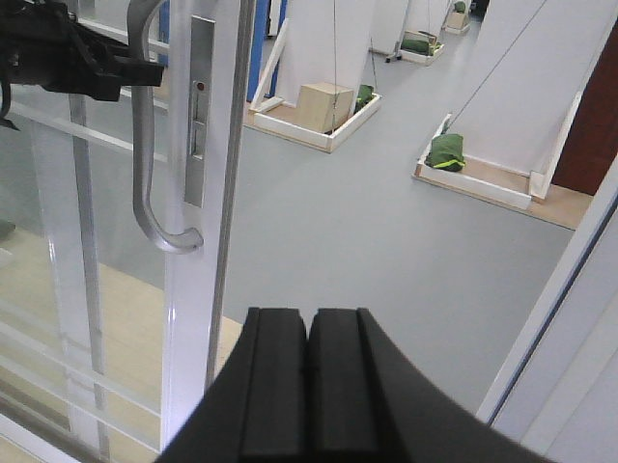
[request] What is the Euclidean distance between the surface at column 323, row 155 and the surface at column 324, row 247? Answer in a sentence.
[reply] Between the surface at column 323, row 155 and the surface at column 324, row 247, the distance is 93 cm.
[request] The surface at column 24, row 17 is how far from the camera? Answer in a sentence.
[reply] The estimated depth of the surface at column 24, row 17 from the camera is 38 cm.
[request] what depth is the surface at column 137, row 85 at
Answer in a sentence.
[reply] Measured from the camera, the surface at column 137, row 85 is 45 cm away.
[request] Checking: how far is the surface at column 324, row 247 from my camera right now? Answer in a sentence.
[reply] From where the picture was taken, the surface at column 324, row 247 is about 200 cm away.
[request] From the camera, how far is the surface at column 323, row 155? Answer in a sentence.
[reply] Looking through the camera, the surface at column 323, row 155 is about 280 cm away.
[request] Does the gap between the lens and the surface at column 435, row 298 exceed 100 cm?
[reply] Yes.
